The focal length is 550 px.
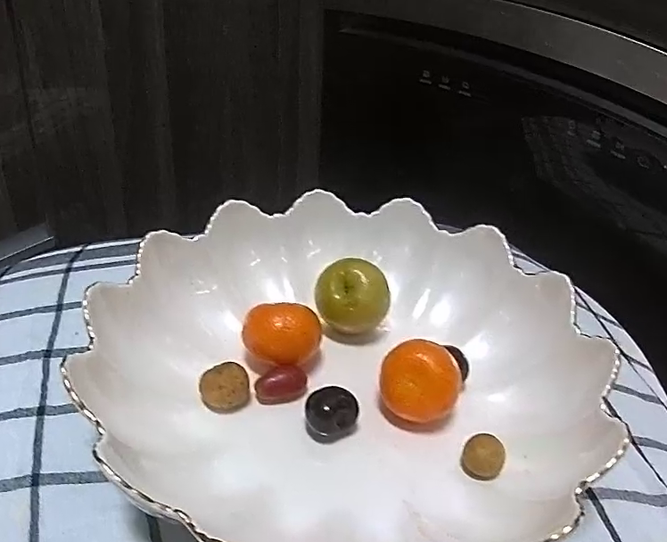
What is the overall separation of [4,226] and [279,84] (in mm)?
424

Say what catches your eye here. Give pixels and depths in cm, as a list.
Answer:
- checked cloth [74, 521]: 22.5 cm
- green fruit [351, 294]: 33.5 cm
- black oven [564, 184]: 56.4 cm
- red grape tomato [279, 383]: 29.8 cm
- white scalloped bowl [521, 342]: 32.9 cm

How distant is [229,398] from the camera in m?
0.286

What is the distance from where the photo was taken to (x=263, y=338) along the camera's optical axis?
30.5 cm

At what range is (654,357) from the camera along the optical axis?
1.756 feet

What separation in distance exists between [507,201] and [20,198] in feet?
1.842

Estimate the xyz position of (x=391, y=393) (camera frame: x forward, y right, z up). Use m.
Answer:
(0.286, 0.031, -0.064)

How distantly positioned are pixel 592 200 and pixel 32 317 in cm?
54.3

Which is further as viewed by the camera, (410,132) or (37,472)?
(410,132)

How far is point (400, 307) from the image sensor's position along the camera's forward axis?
376 mm

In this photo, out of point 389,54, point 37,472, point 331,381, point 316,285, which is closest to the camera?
point 37,472

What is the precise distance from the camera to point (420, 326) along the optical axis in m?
0.368

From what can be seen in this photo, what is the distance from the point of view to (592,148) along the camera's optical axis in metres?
0.522

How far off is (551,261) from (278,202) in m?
0.436

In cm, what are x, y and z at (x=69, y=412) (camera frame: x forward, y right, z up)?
(28.6, -15.5, -7.8)

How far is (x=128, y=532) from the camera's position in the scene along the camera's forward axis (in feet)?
0.737

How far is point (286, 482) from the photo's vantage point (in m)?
0.256

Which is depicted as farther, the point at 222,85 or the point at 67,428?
the point at 222,85
